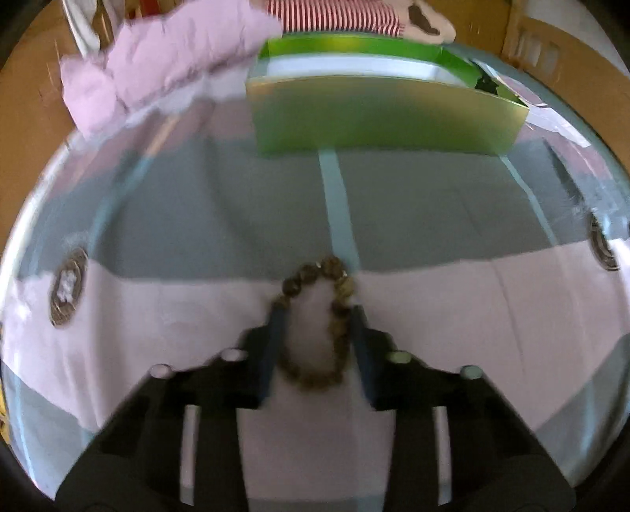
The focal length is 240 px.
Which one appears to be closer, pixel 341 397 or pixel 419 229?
pixel 341 397

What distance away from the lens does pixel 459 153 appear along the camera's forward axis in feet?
0.66

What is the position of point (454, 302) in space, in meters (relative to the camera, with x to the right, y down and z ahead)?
(0.083, 0.031, 0.126)

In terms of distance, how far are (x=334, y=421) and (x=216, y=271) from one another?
10.9 cm

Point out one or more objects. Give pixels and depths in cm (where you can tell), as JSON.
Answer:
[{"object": "brown beaded bracelet", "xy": [315, 327]}, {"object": "green box", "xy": [377, 114], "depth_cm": 16.5}]

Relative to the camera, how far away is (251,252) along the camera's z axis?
147mm

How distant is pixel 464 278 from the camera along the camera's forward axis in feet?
0.44

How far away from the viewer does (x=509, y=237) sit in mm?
148

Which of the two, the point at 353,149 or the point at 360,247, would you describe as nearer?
the point at 360,247

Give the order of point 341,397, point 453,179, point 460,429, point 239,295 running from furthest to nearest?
1. point 453,179
2. point 239,295
3. point 341,397
4. point 460,429

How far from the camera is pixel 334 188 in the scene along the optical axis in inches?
6.81

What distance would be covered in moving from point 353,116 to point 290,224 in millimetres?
99

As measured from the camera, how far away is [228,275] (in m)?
0.14

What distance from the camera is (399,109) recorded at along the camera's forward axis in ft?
0.53

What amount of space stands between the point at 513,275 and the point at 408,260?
0.290 ft

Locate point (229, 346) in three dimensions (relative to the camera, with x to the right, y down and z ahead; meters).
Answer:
(-0.046, 0.052, 0.117)

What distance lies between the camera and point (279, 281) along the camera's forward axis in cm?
13.6

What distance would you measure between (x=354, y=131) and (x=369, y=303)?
13.7 cm
